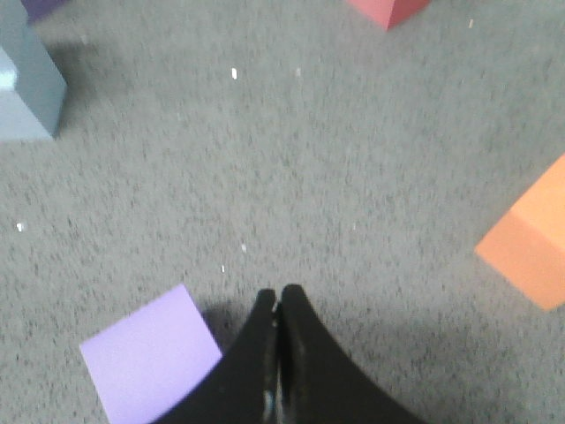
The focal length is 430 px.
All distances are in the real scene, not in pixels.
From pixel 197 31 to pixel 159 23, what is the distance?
40 millimetres

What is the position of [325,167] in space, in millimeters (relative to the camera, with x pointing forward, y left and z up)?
(351, -37, 28)

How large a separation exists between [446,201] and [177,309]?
0.709ft

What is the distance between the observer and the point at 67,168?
0.352 metres

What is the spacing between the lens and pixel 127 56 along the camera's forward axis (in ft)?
1.349

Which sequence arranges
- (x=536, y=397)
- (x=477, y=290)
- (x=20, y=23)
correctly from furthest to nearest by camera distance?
(x=20, y=23) → (x=477, y=290) → (x=536, y=397)

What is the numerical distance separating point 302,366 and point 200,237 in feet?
0.827

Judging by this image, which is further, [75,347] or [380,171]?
[380,171]

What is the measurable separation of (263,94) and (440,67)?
0.540 ft

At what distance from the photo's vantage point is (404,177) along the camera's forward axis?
346mm

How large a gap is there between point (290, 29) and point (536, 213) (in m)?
0.280

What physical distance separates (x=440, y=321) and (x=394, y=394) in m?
0.057

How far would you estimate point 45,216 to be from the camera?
0.331 metres

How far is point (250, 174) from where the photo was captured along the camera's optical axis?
1.142 feet

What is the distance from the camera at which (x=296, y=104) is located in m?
0.382

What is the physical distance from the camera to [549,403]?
0.877 feet

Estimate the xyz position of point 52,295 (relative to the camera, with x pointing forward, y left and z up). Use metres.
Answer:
(0.302, 0.156, -0.064)

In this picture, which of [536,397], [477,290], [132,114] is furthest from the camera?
[132,114]

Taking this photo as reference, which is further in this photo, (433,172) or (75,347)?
(433,172)

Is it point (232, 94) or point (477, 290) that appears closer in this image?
point (477, 290)

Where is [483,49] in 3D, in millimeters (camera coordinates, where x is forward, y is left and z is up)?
(412, -191, 143)

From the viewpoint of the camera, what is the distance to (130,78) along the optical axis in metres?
0.398

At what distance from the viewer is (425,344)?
0.285 m
